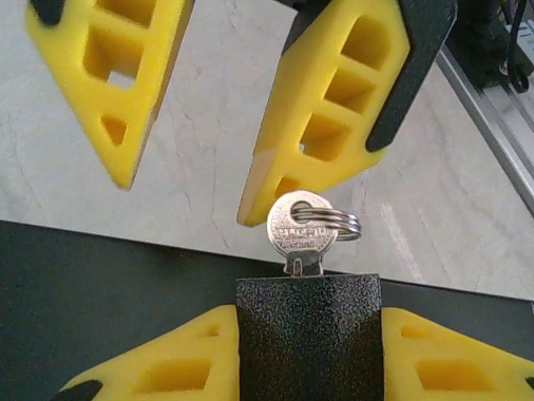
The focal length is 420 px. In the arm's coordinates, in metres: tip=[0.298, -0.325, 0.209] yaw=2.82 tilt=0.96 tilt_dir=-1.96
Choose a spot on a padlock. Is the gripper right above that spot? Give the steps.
Padlock: at (309, 346)
Where the gripper would land: (313, 335)
Error right in the image ≈ -0.002 m
Error up in the image ≈ -0.004 m
Image right, in the arm's axes = (cos(yaw), sin(yaw)) = (cos(2.82), sin(2.82)) = (-0.949, 0.316)
Image up, in the arm's axes = (-sin(yaw), cos(yaw)) = (-0.316, -0.949)
Move = error right * image right + error up * image up = -0.002 * (-0.949, 0.316) + (-0.004) * (-0.316, -0.949) = (0.003, 0.003) m
New position = tip + move = (0.298, -0.325) + (0.003, 0.003) = (0.301, -0.322) m
Distance to move = sqrt(0.003^2 + 0.003^2) = 0.004 m
Lined up (within 0.02 m)? 0.004 < 0.02, so yes
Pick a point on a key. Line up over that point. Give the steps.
Key: at (301, 228)
Where the gripper would land: (313, 335)
Error right in the image ≈ -0.003 m
Error up in the image ≈ 0.022 m
Image right, in the arm's axes = (cos(yaw), sin(yaw)) = (cos(2.82), sin(2.82)) = (-0.949, 0.316)
Image up, in the arm's axes = (-sin(yaw), cos(yaw)) = (-0.316, -0.949)
Move = error right * image right + error up * image up = -0.003 * (-0.949, 0.316) + 0.022 * (-0.316, -0.949) = (-0.004, -0.022) m
New position = tip + move = (0.298, -0.325) + (-0.004, -0.022) = (0.294, -0.347) m
Distance to move = sqrt((-0.004)^2 + (-0.022)^2) = 0.022 m
Lined up to begin with (within 0.02 m)? 0.022 >= 0.02, so no
